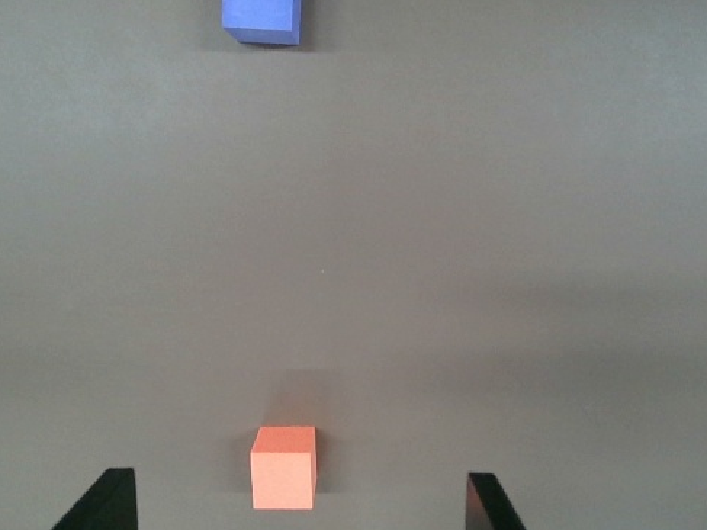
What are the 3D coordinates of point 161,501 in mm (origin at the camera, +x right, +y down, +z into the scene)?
(-217, 267, 622)

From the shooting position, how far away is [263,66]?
533 millimetres

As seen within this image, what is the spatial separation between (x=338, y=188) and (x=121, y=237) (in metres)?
0.226

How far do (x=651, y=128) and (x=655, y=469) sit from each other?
1.192ft

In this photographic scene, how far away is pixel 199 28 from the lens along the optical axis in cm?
52.7

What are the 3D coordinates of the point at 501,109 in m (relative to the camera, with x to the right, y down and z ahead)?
(0.141, -0.148, 0.540)

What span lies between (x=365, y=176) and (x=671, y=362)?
0.373 metres

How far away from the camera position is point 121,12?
524 millimetres

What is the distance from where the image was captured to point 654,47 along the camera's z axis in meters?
0.529

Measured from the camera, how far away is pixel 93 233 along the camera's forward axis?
1.849ft

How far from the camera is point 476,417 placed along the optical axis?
1.965ft

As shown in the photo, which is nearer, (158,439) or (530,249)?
(530,249)

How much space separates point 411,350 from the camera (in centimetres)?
58.5

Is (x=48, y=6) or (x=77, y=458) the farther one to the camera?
(x=77, y=458)

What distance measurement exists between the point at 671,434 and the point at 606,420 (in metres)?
0.074

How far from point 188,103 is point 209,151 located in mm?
49

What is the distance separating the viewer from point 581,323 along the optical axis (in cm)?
57.9

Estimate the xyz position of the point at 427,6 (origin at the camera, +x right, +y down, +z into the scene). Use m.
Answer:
(0.068, -0.239, 0.523)

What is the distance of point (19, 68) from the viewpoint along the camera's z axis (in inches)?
21.01

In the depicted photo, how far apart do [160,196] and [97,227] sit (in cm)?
7.3

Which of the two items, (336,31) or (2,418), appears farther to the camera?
(2,418)
